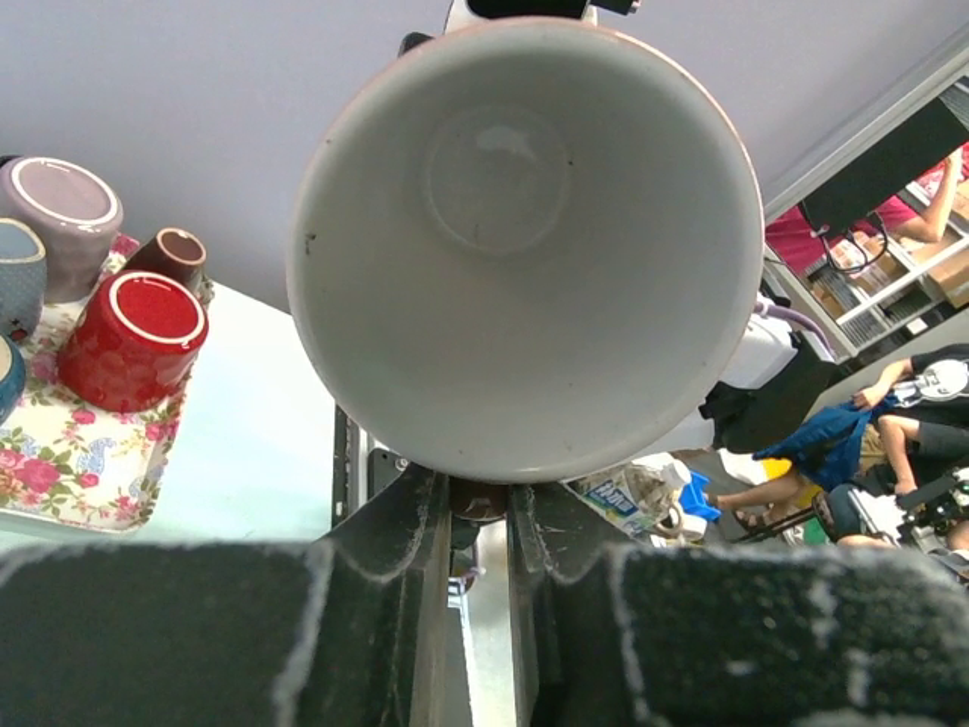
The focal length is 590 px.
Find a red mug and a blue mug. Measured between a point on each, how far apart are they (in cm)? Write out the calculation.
Red mug: at (129, 355), depth ~ 43.9 cm
Blue mug: at (11, 362), depth ~ 38.6 cm
Gap in the image plane ~ 4.6 cm
Depth gap = 43.9 - 38.6 = 5.3 cm
Distance = sqrt(gap in the image plane**2 + depth gap**2) = sqrt(4.6**2 + 5.3**2) = 7.0 cm
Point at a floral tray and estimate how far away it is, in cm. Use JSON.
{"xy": [82, 465], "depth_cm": 43.6}
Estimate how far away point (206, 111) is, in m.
0.568
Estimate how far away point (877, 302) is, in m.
3.288
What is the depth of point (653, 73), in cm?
8.2
